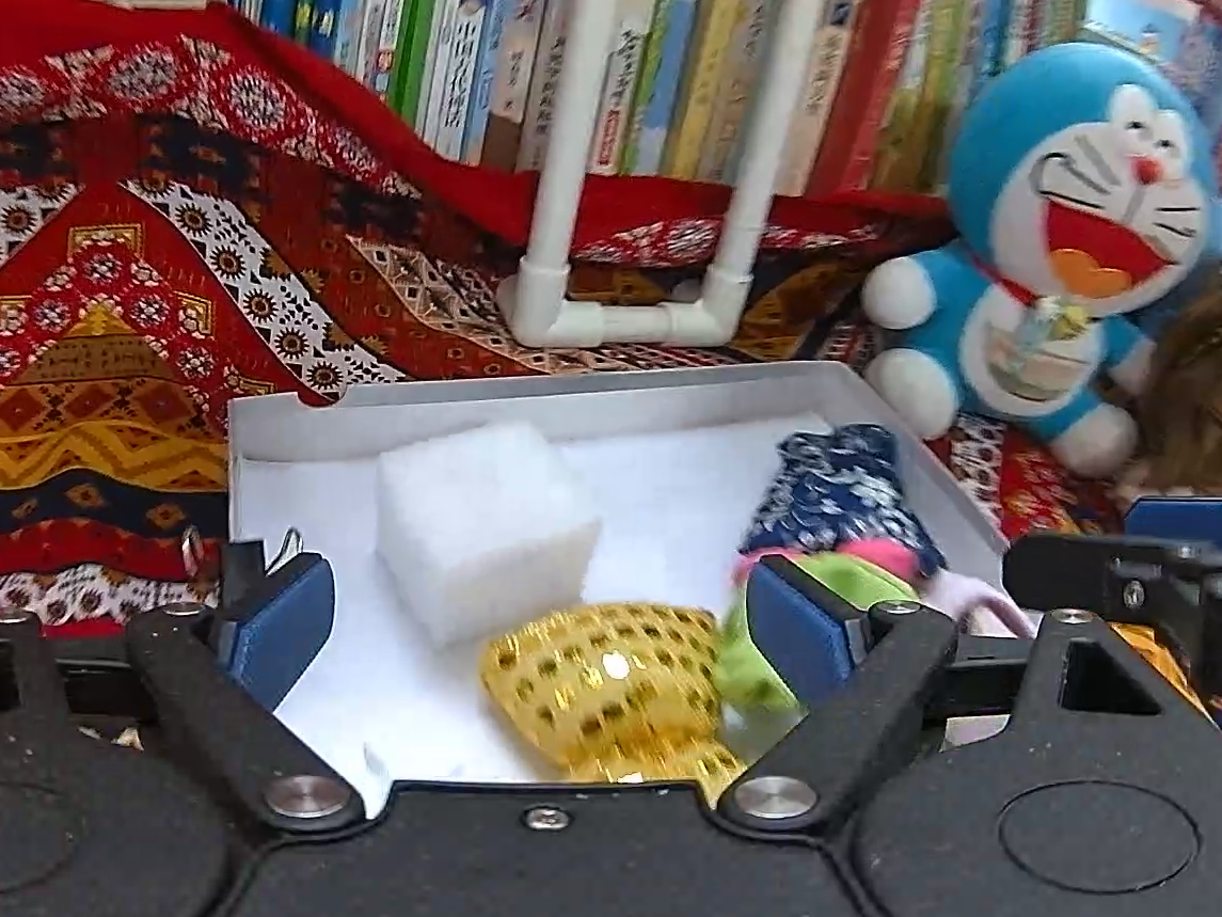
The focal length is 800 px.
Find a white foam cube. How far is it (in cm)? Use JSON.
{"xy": [482, 544], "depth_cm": 23.9}
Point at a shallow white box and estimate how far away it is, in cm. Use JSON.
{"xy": [552, 400], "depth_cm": 34.3}
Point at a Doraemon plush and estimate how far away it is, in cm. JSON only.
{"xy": [1075, 235], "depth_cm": 33.7}
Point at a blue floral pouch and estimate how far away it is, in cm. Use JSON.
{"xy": [845, 491], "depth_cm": 30.4}
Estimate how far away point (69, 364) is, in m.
0.300
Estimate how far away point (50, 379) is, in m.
0.296
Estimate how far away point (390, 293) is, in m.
0.390
